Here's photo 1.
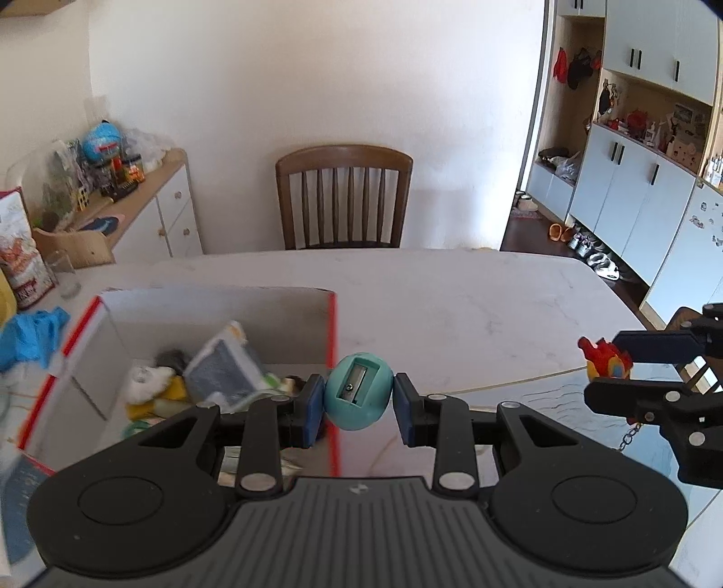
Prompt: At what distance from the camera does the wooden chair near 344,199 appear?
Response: I'd say 114.8 centimetres.

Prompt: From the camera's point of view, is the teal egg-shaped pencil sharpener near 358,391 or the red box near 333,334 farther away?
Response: The more distant is the red box.

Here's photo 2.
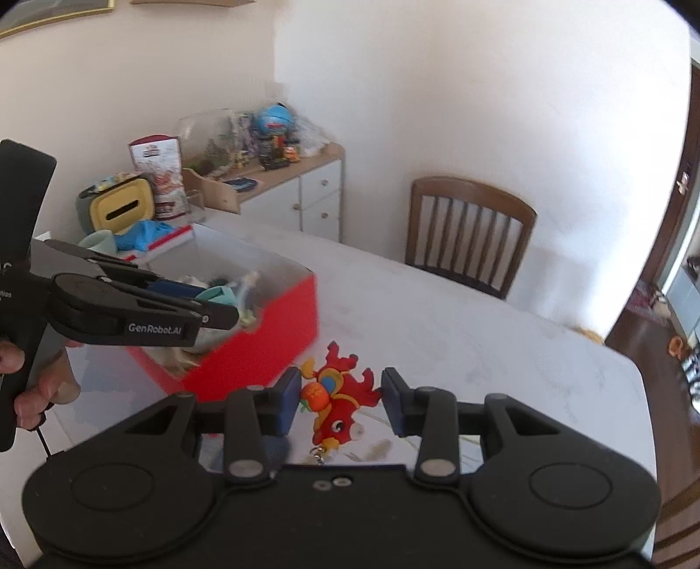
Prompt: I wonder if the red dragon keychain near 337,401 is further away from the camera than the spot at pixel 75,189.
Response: no

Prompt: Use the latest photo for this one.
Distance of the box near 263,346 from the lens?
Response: The camera is 35.5 centimetres from the box near 263,346.

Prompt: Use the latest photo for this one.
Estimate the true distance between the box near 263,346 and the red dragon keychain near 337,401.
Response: Straight line: 23.7 centimetres.

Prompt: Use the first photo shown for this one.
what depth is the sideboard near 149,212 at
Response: About 73.0 centimetres from the camera.

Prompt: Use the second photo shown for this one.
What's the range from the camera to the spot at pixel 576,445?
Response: 5.5 centimetres from the camera.

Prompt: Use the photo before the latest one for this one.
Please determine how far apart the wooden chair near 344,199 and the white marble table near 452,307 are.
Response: It comes to 78.6 centimetres.

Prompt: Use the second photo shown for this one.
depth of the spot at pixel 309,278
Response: The spot at pixel 309,278 sits about 38.7 centimetres away.

